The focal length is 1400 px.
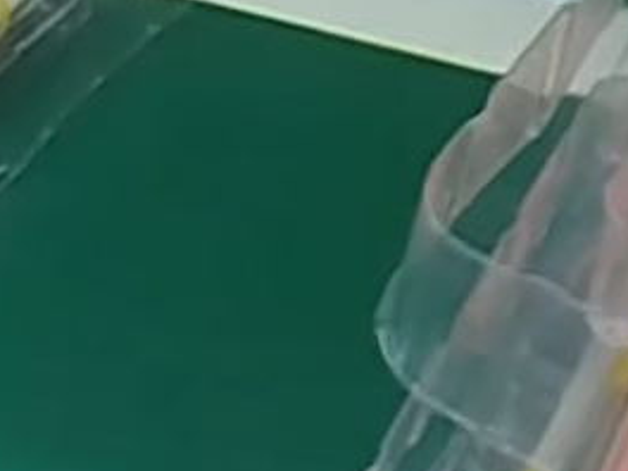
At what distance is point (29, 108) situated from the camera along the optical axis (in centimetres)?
36.5

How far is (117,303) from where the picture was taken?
1.054 feet

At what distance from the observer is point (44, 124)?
0.361 m

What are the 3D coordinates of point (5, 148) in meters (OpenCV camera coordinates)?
(-0.078, -0.023, 0.353)

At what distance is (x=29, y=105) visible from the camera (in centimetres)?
36.6

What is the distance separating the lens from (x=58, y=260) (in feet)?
1.079

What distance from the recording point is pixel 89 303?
32.1 centimetres

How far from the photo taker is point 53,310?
319mm

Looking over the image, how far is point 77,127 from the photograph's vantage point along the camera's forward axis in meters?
0.361

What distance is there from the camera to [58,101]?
369 millimetres
